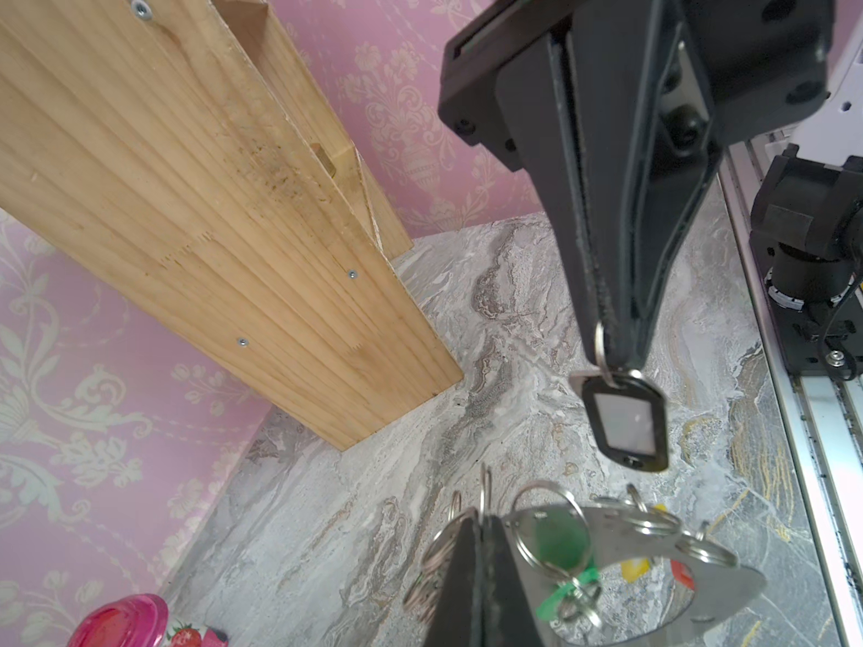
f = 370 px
offset from gripper axis to the pink-lidded cup at <130, 630> - Left 31.4 cm, down 29.1 cm.
jaw tips to the pink-lidded cup at <130, 630> forward along the gripper's pointing direction - 12.3 cm.
